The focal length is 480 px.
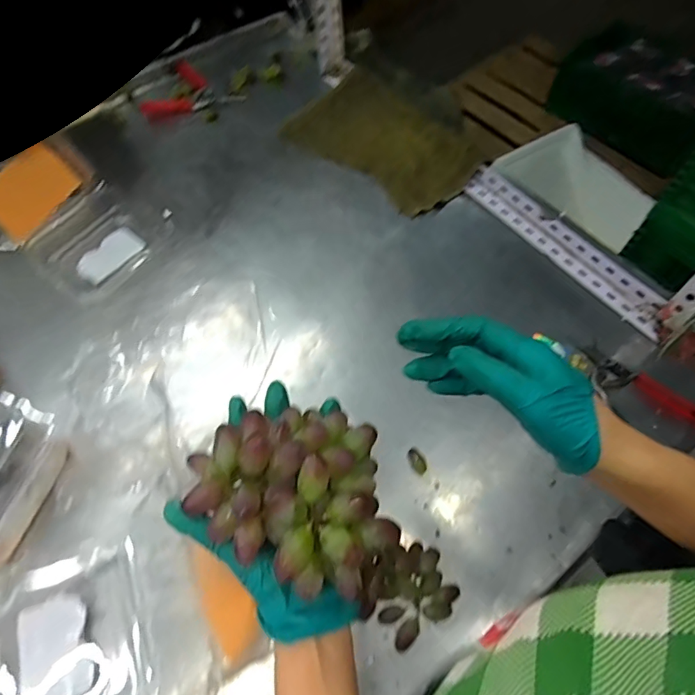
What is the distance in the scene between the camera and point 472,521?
1.741ft

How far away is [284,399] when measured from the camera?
34.5cm

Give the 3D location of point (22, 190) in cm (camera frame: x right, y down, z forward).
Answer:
(-51.7, -24.9, 75.5)

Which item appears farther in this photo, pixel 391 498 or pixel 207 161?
pixel 207 161

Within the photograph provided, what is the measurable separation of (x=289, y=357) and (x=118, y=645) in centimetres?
35.8

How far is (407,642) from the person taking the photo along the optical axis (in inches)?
18.53

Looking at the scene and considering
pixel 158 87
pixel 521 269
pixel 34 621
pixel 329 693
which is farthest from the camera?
pixel 158 87

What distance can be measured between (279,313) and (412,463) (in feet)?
0.886

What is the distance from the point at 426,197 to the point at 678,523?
0.587 m

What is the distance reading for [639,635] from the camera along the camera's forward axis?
0.652 feet

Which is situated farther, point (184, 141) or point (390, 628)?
point (184, 141)

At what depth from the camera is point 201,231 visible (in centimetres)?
75.4

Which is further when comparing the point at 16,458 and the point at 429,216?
the point at 429,216

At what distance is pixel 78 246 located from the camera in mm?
727

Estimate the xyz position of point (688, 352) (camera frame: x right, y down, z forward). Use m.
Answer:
(0.461, 0.006, 0.642)

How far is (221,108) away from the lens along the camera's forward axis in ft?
2.988

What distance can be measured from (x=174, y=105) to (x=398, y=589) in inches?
36.68

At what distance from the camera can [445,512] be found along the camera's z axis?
0.535 meters

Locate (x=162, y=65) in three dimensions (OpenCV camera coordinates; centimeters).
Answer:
(-37.3, -56.9, 95.8)

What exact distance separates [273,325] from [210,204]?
273 millimetres

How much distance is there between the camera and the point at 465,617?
0.488m

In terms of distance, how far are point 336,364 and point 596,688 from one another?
0.467m

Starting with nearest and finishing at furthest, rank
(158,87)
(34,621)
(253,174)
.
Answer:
(34,621) → (253,174) → (158,87)
